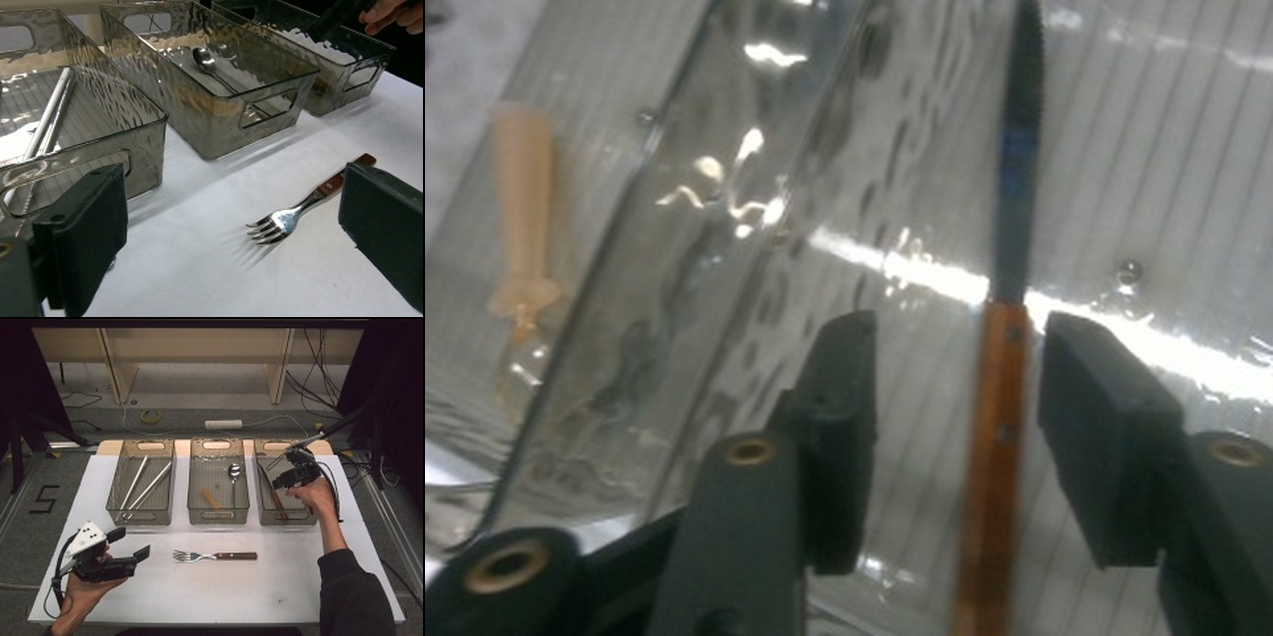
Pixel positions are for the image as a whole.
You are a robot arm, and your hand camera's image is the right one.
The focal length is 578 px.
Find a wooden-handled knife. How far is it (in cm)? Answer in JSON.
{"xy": [999, 398], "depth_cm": 17.5}
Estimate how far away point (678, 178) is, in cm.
14.1
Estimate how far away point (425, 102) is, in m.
0.22
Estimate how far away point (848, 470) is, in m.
0.07
